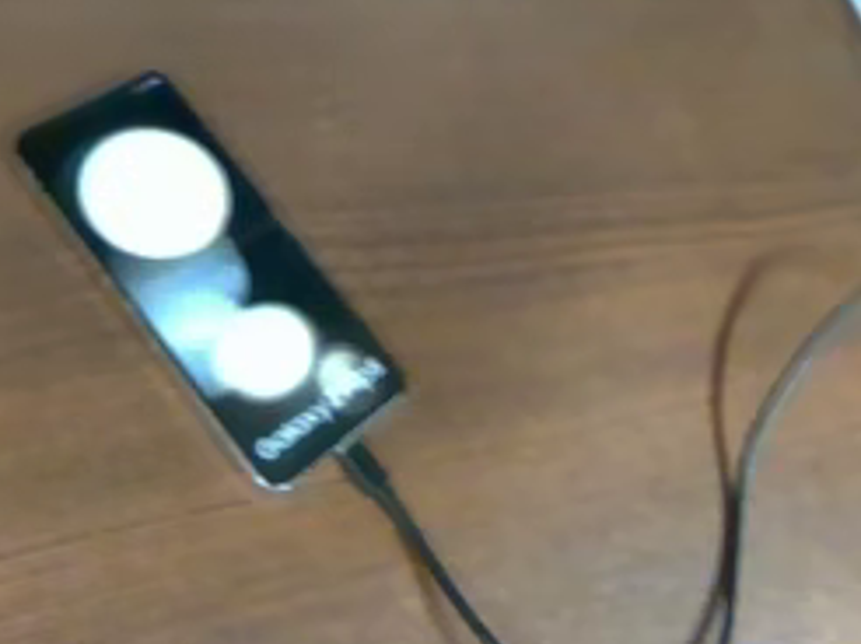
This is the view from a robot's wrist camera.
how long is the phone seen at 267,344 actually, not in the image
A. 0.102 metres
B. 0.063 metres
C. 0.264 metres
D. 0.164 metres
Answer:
D. 0.164 metres
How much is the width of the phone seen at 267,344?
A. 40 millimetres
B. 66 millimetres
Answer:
B. 66 millimetres
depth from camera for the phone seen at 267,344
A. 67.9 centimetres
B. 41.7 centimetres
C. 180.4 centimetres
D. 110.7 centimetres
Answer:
B. 41.7 centimetres
